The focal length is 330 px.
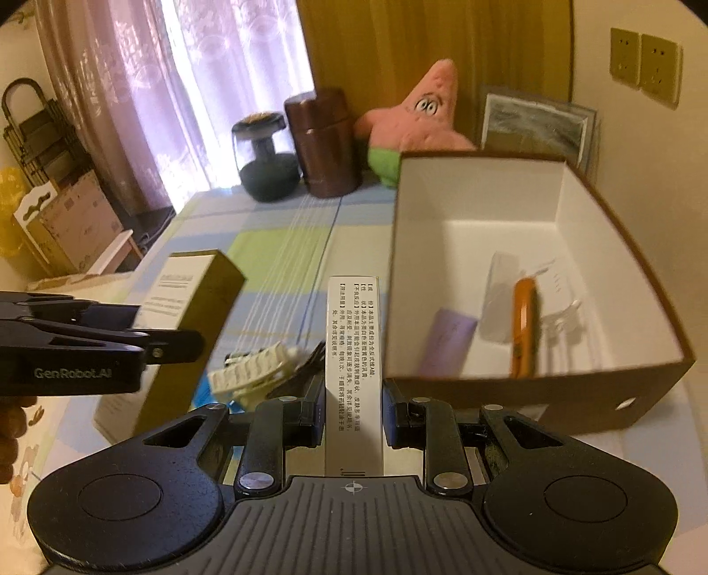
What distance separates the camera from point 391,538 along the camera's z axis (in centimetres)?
4.3

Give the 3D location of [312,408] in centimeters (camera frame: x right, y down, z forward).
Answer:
(-1.3, 3.3, 10.3)

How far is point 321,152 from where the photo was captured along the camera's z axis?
529mm

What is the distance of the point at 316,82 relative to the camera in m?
0.517

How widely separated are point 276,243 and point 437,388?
396 mm

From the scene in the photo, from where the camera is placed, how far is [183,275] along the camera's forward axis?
196 millimetres

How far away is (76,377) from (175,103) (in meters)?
1.740

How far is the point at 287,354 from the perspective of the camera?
1.053 ft

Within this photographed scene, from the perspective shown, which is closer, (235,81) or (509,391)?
(509,391)

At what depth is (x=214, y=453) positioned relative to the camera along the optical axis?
0.070 m

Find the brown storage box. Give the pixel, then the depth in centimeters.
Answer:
(531, 393), 18.6 centimeters

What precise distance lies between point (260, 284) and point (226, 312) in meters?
0.258

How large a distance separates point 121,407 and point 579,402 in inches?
11.82

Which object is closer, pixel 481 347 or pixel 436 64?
pixel 481 347

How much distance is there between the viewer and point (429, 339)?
13.44 inches

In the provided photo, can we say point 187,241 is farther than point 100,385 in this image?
Yes

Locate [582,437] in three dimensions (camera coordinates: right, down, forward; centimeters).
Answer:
(21.5, 12.3, 23.8)

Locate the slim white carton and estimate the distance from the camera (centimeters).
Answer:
(352, 354), 13.4 centimeters

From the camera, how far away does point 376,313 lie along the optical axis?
5.62 inches
